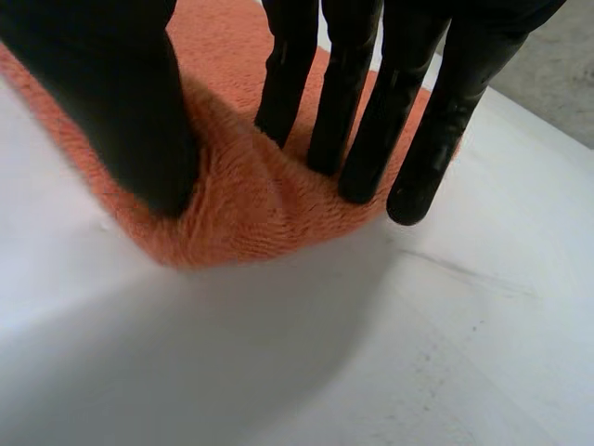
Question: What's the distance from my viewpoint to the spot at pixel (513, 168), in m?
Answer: Roughly 0.300 m.

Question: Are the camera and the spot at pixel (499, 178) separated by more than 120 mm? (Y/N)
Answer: Y.

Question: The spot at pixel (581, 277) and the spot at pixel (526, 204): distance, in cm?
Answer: Somewhere around 6.5 cm.

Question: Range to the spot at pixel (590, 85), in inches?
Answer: Roughly 19.6 in.

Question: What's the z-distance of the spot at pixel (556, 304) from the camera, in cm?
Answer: About 18.0 cm from the camera.

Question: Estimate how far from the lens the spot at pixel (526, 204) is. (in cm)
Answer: Looks like 25.1 cm.

